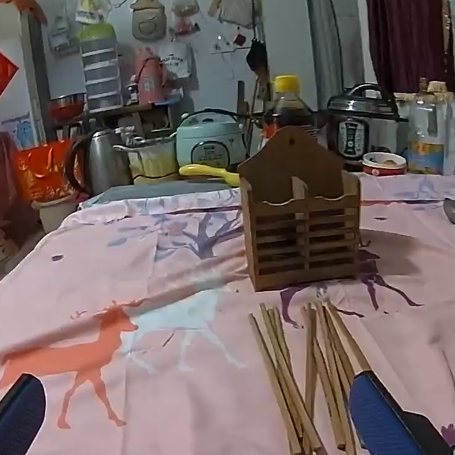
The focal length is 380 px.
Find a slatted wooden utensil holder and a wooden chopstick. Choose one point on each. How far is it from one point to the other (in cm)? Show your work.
Slatted wooden utensil holder: pixel (301, 203), depth ≈ 43.6 cm
Wooden chopstick: pixel (270, 363), depth ≈ 35.5 cm
Offset across the image ≈ 17.8 cm
Depth offset = 43.6 - 35.5 = 8.1 cm
Straight-line distance = √(offset across the image² + depth offset²) = √(17.8² + 8.1²) = 19.6 cm
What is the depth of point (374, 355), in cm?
34.2
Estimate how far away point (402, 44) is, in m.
0.951
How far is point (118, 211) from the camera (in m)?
0.828
